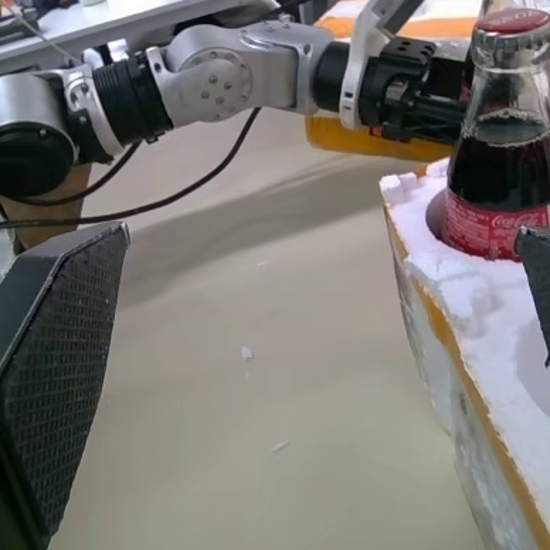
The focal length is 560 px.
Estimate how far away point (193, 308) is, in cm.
39.6
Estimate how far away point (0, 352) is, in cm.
6.1
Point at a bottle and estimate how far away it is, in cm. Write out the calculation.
Position in the image: (508, 177)
Opposite edges: (503, 258), (530, 10)
Size in pixels = √((530 − 503)² + (258 − 10)²) = 249 px
Actual size ≈ 9.7 cm
Depth = focal length × actual size ÷ size in pixels = 560 × 9.7 ÷ 249 = 21.8 cm
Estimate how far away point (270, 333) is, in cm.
36.4
